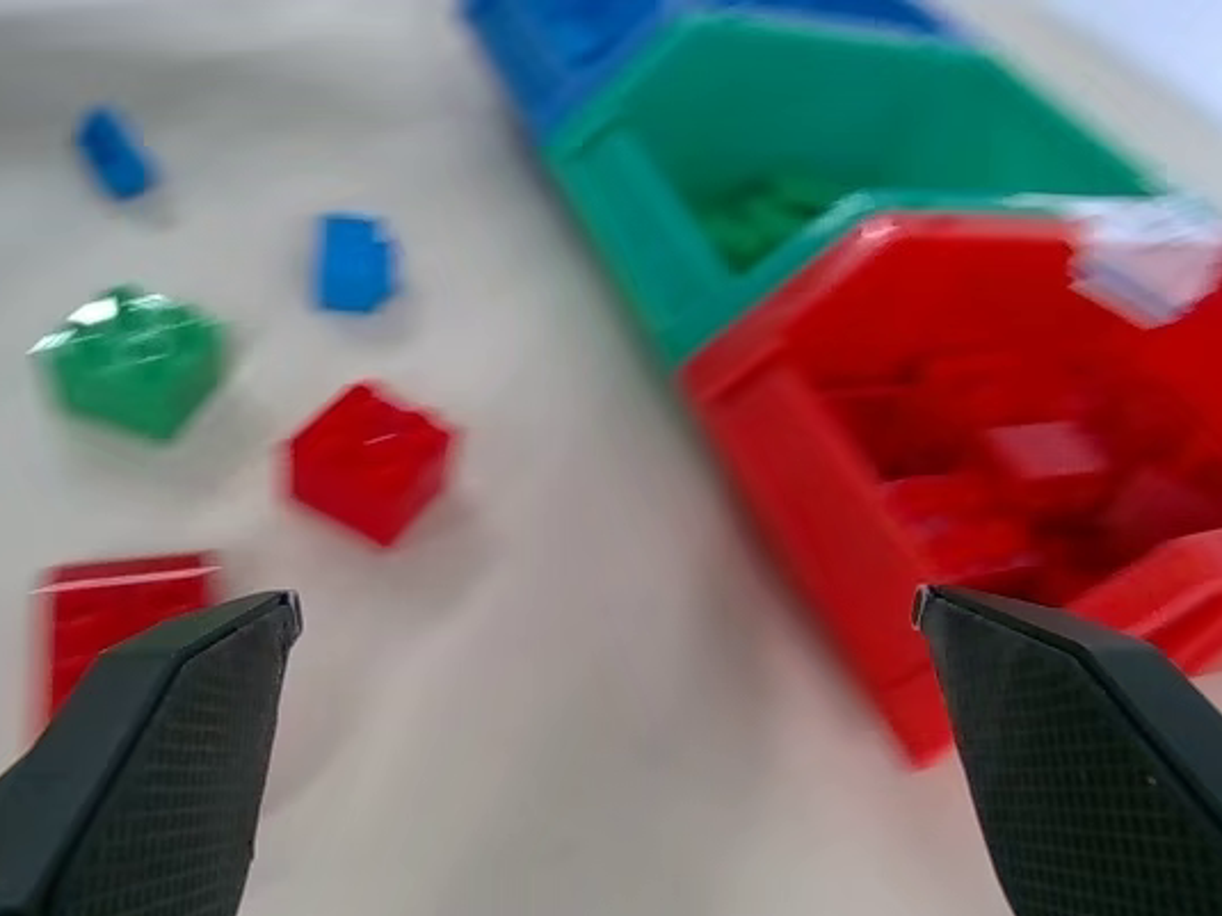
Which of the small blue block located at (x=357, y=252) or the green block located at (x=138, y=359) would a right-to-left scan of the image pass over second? the green block
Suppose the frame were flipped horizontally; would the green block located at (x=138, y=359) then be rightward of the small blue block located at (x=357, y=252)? yes
